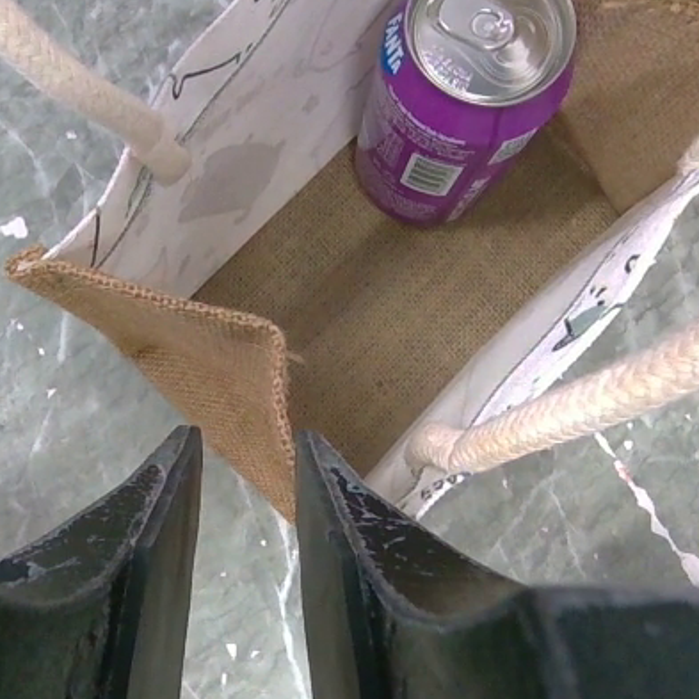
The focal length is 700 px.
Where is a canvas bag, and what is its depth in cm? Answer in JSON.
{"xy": [337, 301], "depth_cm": 32.2}
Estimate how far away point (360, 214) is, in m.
0.327
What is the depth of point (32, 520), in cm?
32.0
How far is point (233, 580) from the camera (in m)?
0.313
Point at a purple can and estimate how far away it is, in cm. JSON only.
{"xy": [475, 56], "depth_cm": 21.8}
